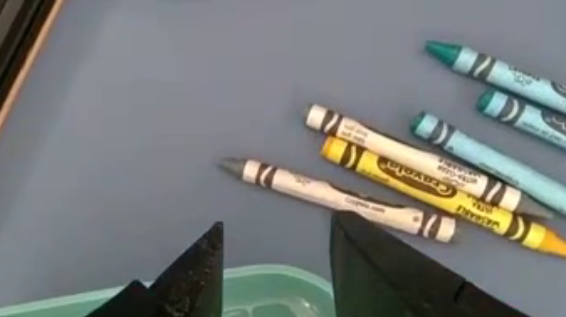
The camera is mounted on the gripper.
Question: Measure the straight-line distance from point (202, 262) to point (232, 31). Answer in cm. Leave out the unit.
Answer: 15.4

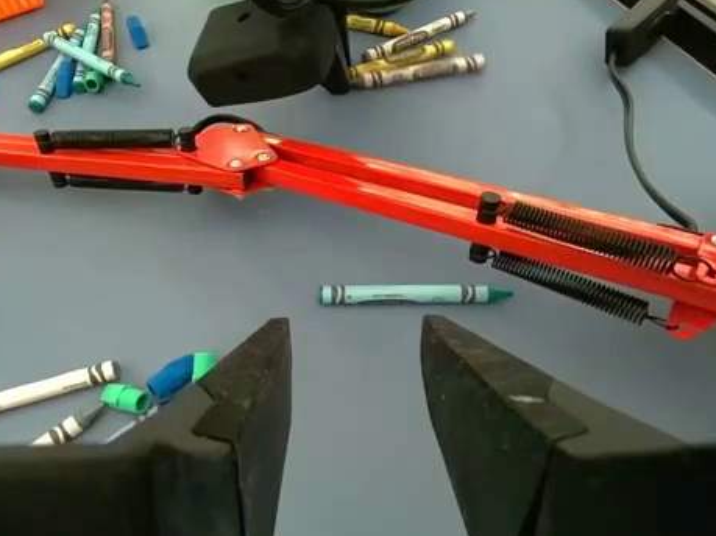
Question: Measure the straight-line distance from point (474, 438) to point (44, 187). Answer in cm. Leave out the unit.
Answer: 29.0

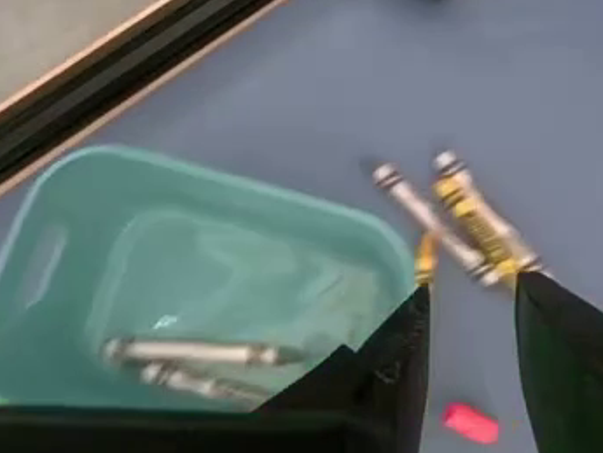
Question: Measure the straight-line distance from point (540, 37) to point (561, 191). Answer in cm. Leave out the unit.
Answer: 8.3

